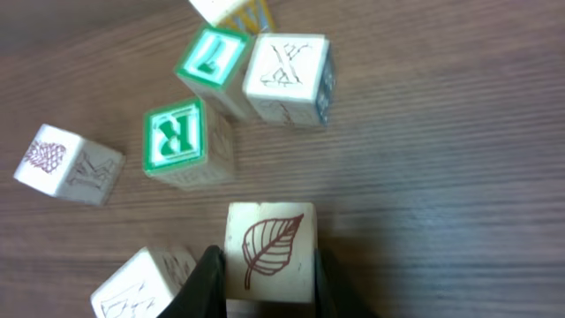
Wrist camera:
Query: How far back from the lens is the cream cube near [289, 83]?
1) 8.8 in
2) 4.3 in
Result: 2) 4.3 in
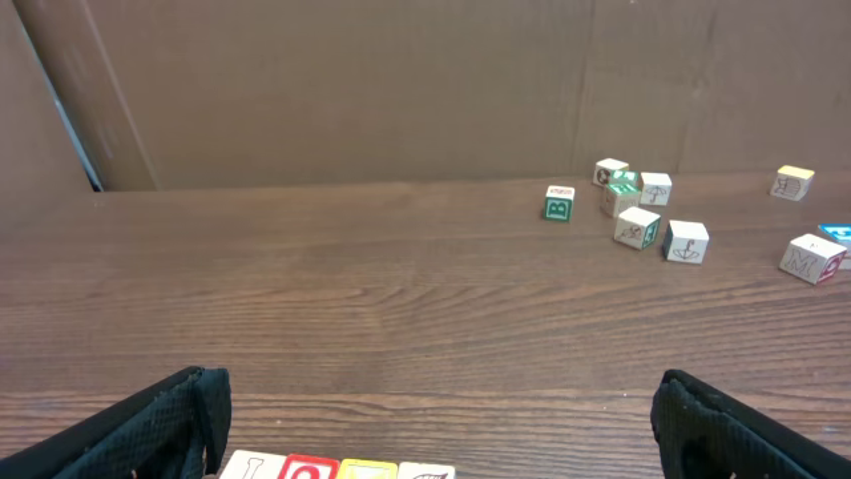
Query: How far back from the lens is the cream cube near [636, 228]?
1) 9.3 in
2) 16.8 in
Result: 2) 16.8 in
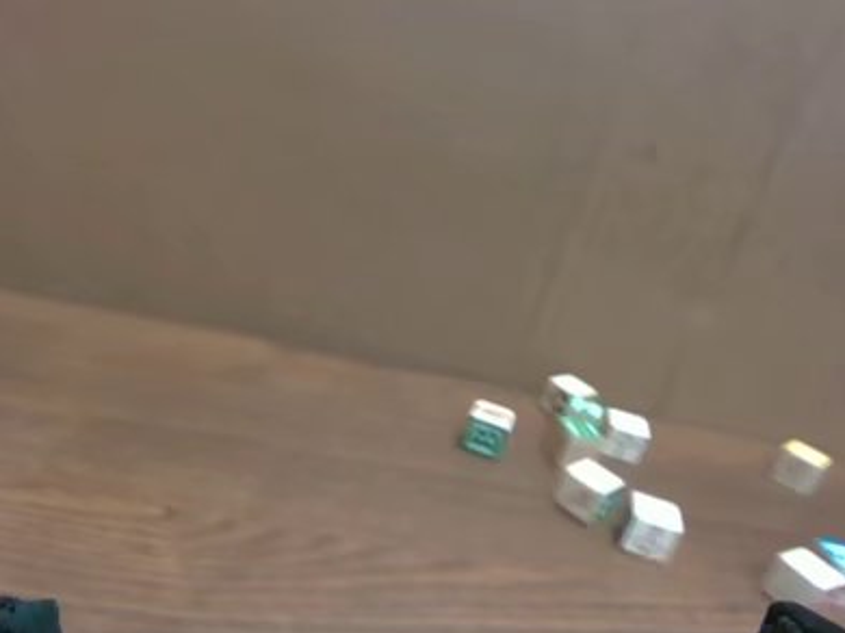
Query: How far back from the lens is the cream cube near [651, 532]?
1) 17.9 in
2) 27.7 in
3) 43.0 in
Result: 1) 17.9 in
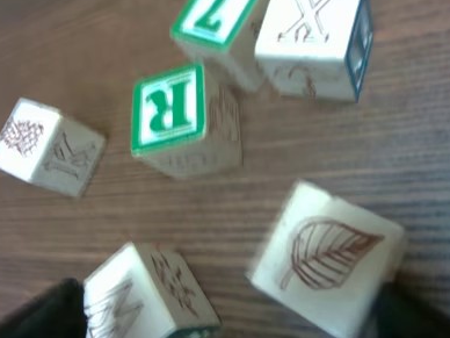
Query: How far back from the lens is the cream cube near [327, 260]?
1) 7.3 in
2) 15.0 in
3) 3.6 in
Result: 3) 3.6 in
